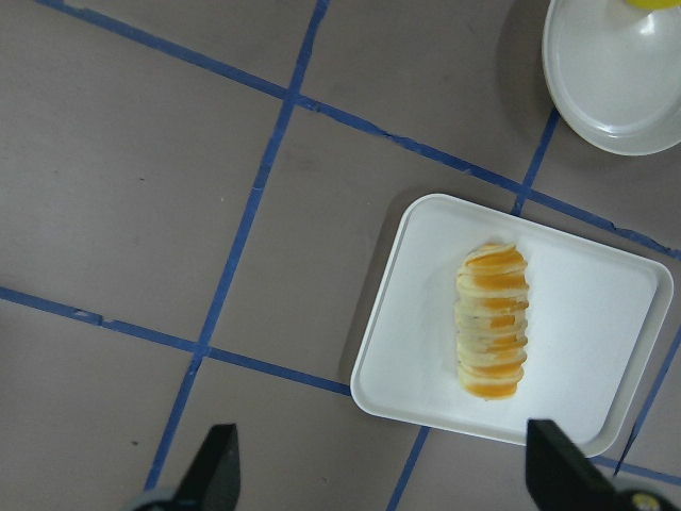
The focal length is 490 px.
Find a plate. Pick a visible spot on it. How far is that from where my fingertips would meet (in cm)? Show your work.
Where the fingertips would meet: at (379, 433), depth ≈ 16.0 cm
Plate: at (599, 297), depth ≈ 50.6 cm
Ahead = object depth - fingertip depth = 50.6 - 16.0 = 34.6 cm
Right of the fingertips ≈ 25.1 cm
Down from the fingertips ≈ -1.5 cm
Total distance = sqrt(ahead^2 + right^2 + down^2) = sqrt(34.6^2 + 25.1^2 + (-1.5)^2) = 42.8 cm
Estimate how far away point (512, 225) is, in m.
0.47
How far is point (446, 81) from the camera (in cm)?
44.1
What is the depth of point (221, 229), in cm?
43.0
